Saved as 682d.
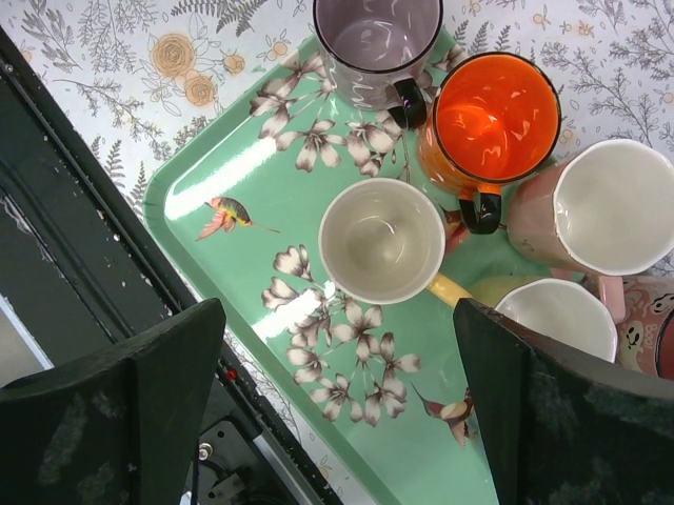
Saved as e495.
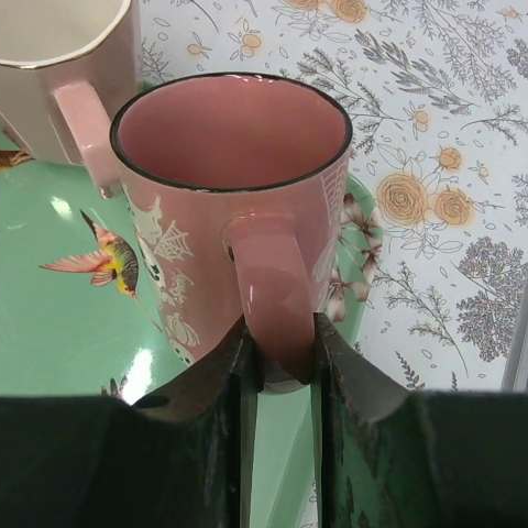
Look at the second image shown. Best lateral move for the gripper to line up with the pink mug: left.
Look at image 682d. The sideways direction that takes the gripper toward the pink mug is right.
